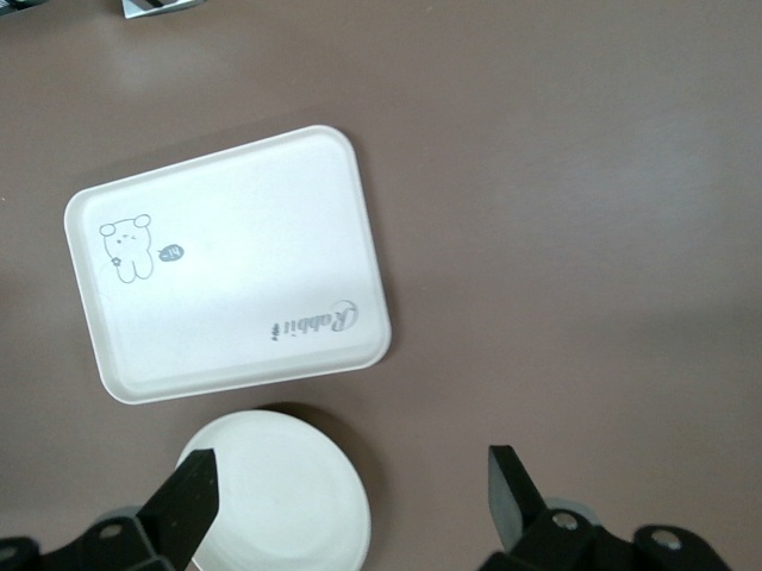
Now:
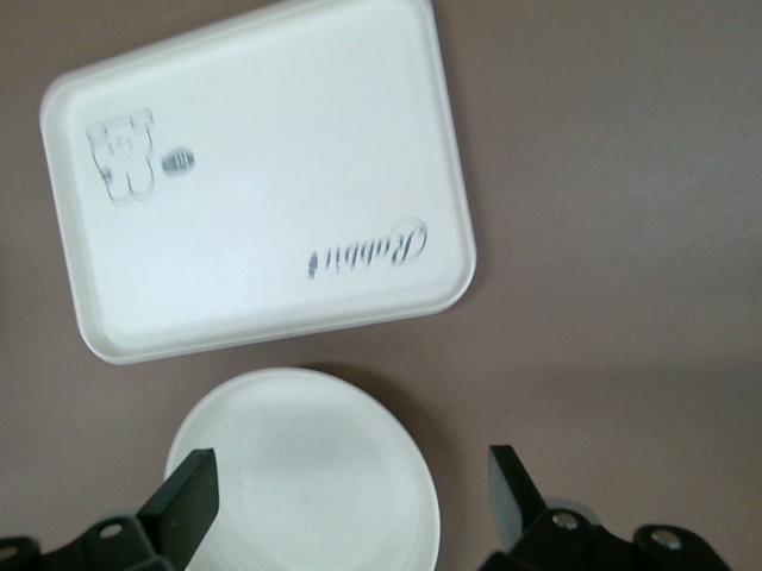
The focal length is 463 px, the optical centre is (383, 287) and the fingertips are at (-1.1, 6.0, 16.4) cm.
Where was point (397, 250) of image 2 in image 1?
[335, 323]
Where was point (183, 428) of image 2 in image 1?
[184, 454]
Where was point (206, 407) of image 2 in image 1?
[200, 438]
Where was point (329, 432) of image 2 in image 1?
[290, 454]
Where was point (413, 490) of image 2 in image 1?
[353, 493]
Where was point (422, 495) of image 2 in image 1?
[358, 496]
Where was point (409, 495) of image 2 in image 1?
[350, 497]
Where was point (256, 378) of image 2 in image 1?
[236, 416]
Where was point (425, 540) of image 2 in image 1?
[362, 528]
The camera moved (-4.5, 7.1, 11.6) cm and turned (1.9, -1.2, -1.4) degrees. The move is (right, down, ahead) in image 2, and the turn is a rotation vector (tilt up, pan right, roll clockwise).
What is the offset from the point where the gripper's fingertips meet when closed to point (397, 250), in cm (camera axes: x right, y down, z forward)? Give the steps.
Same point in image 1: (335, 323)
Lens distortion: small
Corrected for the turn = (335, 323) rotated by (-1.9, 1.2, 1.4) degrees = (344, 337)
Shift in y = 337 - 250 = 87 px
Pixels from centre = 337 - 287 = 50 px
Depth = (focal length * move down - pixels from centre * move ahead) / shift = (463 * 7.1 - 50 * 11.6) / 87 = (3287.3 - 580) / 87 = 2707.3 / 87 = 31.1 cm
Right of the camera = (x - centre x) * depth / focal length = (397 - 383) * 31.1 / 463 = 0.9 cm
Down from the camera = (y - centre y) * depth / focal length = (250 - 287) * 31.1 / 463 = -2.5 cm
From the fingertips = (right, down, depth) - fingertips = (0.9, -2.5, 31.1) - (-1.1, 6.0, 16.4) = (2.0, -8.5, 14.7) cm
Between the fingers? no
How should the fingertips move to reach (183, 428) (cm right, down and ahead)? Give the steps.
Same point in image 1: (184, 454)
Lens distortion: small
Corrected for the turn = (184, 454) rotated by (-1.9, 1.2, 1.4) degrees = (189, 465)
Shift in y = 465 - 428 = 37 px
Pixels from centre = 465 - 287 = 178 px
Depth = (focal length * move down - pixels from centre * move ahead) / shift = (463 * 7.1 - 178 * 11.6) / 37 = (3287.3 - 2064.8) / 37 = 1222.5 / 37 = 33.0 cm
Right of the camera ≈ -14.4 cm
Down from the camera ≈ 10.2 cm
From the fingertips = (right, down, depth) - fingertips = (-14.4, 10.2, 33.0) - (-1.1, 6.0, 16.4) = (-13.3, 4.2, 16.6) cm
Between the fingers? no
